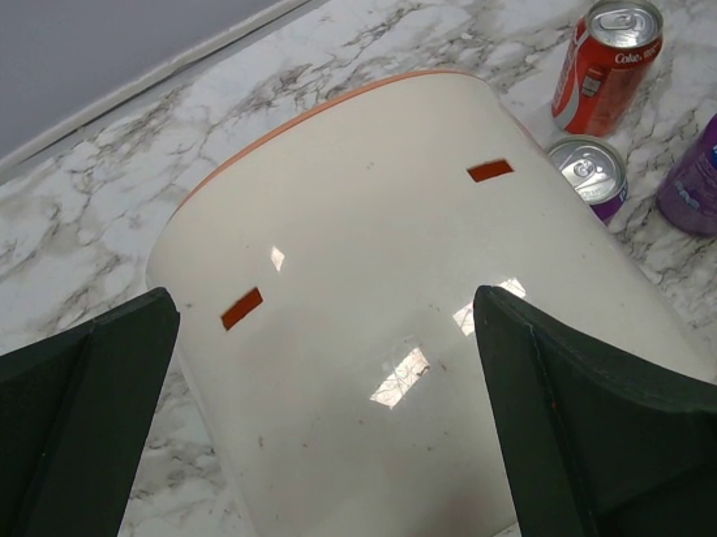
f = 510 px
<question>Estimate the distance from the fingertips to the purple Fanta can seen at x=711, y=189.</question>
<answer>approximately 345 millimetres</answer>
